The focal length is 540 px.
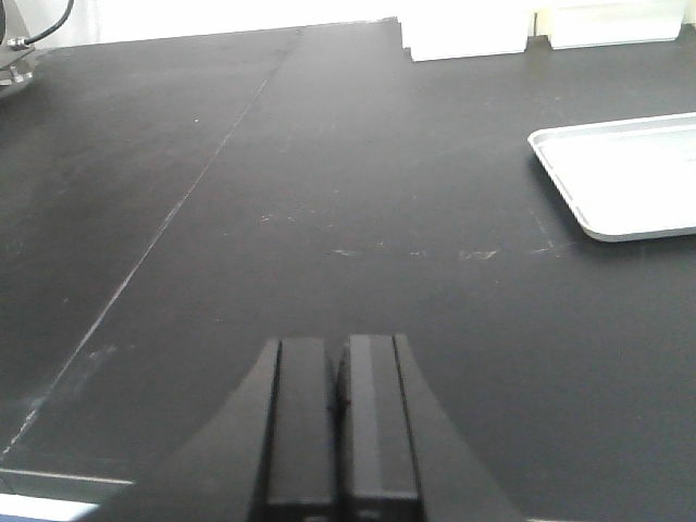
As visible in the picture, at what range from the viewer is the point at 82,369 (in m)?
0.310

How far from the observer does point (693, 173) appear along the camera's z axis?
36.7 cm

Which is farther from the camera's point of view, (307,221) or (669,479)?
(307,221)

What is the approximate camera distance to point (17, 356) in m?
0.320

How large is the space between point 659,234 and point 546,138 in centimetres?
12.7

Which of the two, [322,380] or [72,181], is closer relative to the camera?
[322,380]

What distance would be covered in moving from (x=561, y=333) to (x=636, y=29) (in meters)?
0.469

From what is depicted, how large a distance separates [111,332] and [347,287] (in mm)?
147

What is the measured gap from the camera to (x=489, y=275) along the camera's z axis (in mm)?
318

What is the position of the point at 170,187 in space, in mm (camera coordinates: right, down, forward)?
(-146, -44, 475)

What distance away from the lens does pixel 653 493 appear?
21.3cm

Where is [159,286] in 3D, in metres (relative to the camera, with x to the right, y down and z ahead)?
(-0.118, 0.033, 0.359)

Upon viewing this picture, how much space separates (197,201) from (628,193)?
0.321m

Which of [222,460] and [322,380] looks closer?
[222,460]

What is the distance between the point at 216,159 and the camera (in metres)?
0.508

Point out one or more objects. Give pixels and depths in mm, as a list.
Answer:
- tray (620, 179): 371 mm

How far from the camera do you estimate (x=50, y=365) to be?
0.314 meters

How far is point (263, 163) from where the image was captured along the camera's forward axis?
486mm
